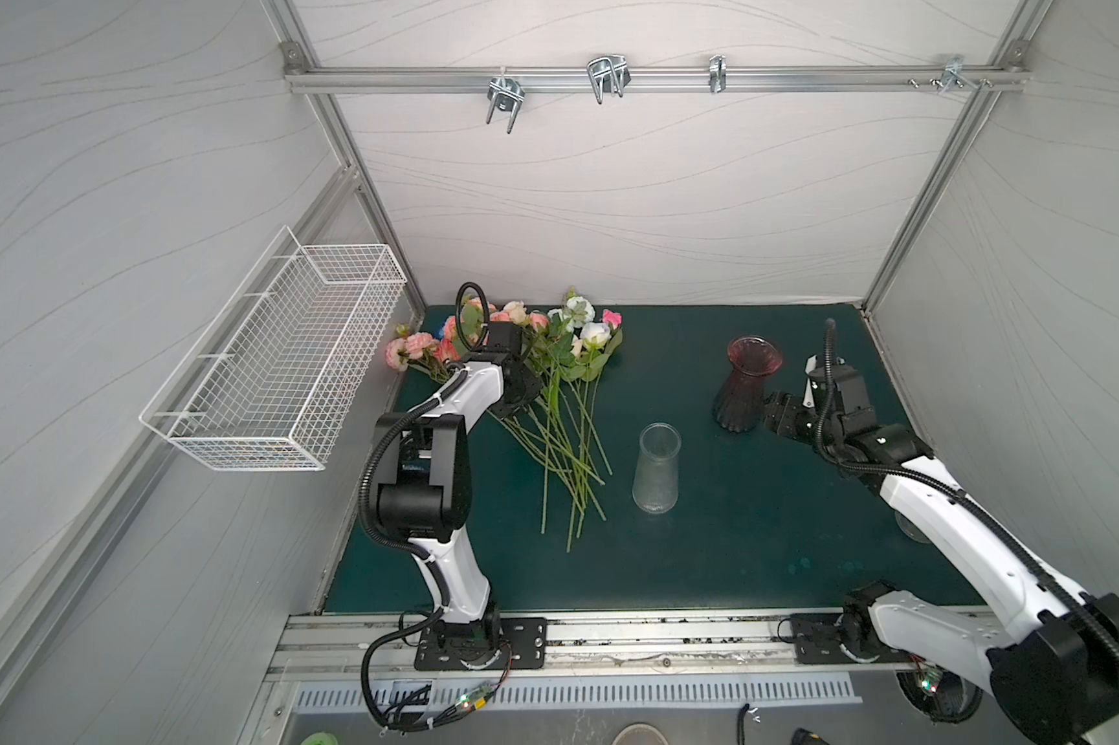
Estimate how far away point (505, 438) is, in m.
0.995
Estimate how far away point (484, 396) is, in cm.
64.7
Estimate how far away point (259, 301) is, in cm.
68.7
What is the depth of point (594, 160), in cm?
96.3
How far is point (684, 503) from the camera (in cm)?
90.4
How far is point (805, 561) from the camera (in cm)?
83.8
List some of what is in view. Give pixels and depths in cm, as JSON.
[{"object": "red ribbed glass vase", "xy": [740, 411], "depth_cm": 95.0}, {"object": "aluminium base rail", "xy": [624, 641], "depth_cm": 76.4}]
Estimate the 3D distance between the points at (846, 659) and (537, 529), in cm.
54.4
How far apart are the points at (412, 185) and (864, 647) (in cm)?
115.6
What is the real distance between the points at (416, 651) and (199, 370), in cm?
51.2
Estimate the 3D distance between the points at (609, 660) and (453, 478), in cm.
44.9
